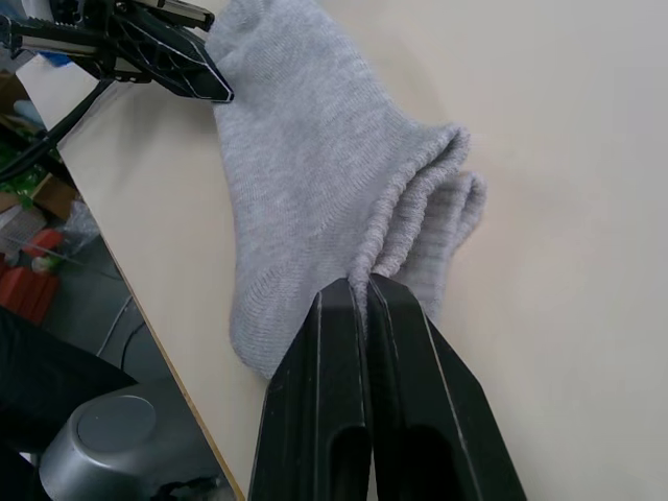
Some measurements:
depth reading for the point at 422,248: 117 millimetres.
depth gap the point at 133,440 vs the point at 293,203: 169 millimetres.
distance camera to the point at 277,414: 61 millimetres.
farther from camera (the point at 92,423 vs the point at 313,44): The point at 92,423.
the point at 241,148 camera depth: 187 millimetres.
